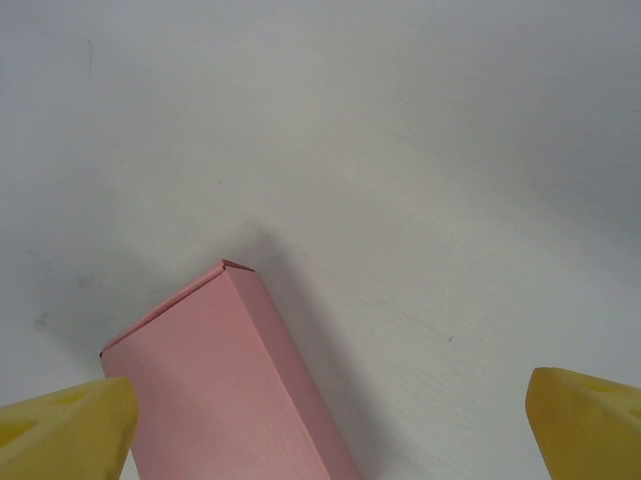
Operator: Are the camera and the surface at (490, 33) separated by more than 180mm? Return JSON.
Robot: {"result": true}
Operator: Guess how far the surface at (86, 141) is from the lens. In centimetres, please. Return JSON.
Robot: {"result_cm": 34.2}
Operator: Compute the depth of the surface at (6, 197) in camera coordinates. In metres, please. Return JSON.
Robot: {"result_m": 0.363}
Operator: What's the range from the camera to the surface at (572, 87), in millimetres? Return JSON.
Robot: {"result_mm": 218}
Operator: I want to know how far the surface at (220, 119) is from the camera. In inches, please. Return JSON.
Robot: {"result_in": 11.7}
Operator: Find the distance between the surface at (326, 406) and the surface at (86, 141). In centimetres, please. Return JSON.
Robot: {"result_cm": 30.2}
